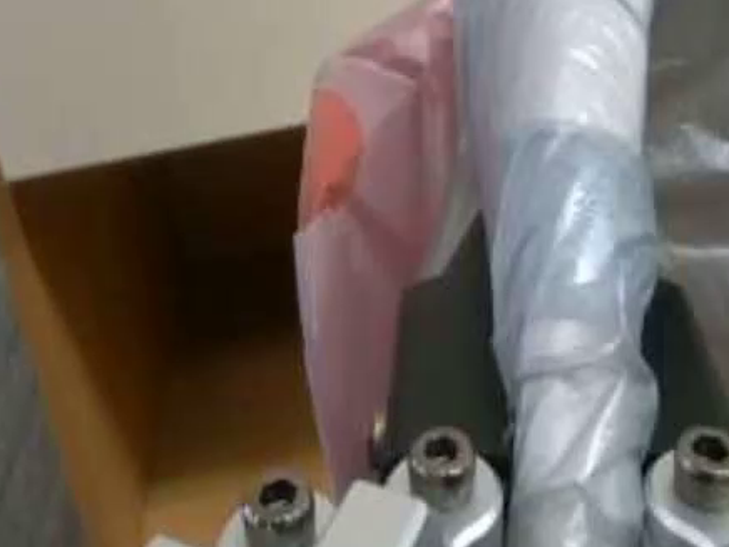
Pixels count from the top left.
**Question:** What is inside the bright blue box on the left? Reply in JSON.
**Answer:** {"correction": "The open box-like space on the left is brown, not bright blue.", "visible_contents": "nothing clearly visible"}

**Question:** Kindly provide the distance between the point at (465, 484) and the point at (121, 221). (in inches)
**Answer:** 18.9in

**Question:** What's the depth of the point @ (372, 183) in this frame in inches?
**Answer:** 5.5in

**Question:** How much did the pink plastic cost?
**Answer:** Can't tell from the photo.

**Question:** Depth-wise, the point at (679, 12) or the point at (465, 484): which comes first?
**Answer:** the point at (465, 484)

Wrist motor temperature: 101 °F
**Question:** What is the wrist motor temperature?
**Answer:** 101 °F

**Question:** How far do you reckon the point @ (372, 183) is from the point at (263, 206) in inches?
**Answer:** 22.4in

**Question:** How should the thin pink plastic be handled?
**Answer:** Grip it gently and lift slowly so it doesn't tear or snag on the bolts.

